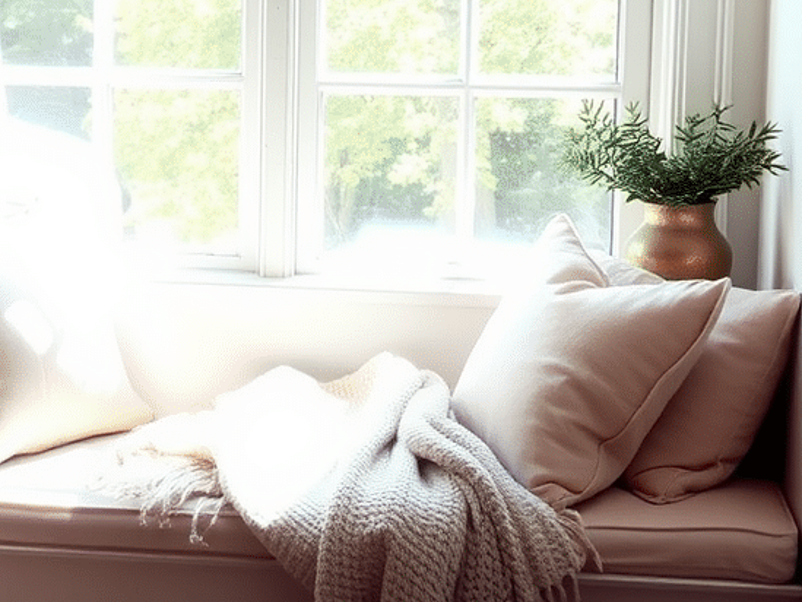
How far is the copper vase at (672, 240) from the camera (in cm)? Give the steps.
Edges: (625, 251), (731, 251)
Physical size ≈ 16.8 cm
Size in the image = 731 - 625 = 106 px
Focal length ≈ 1750 px
Depth = focal length × physical size / size in the image = 1750 × 16.8 / 106 = 277.4 cm
